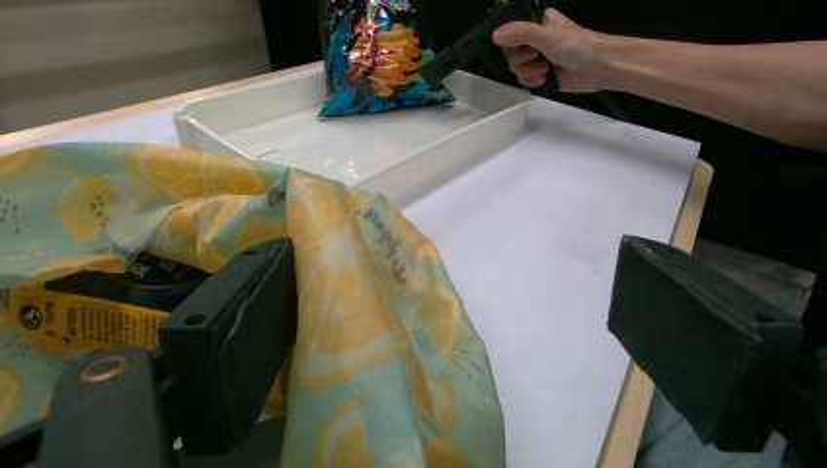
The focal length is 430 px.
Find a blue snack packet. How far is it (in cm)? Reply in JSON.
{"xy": [377, 45], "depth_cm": 44.8}
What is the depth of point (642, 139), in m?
0.496
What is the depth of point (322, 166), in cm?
38.0
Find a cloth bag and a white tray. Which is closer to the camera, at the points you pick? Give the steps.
Cloth bag: at (387, 394), depth ≈ 7.3 cm
White tray: at (387, 151), depth ≈ 41.7 cm
Comparison: 7.3 < 41.7
Closer: cloth bag
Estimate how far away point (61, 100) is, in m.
1.292
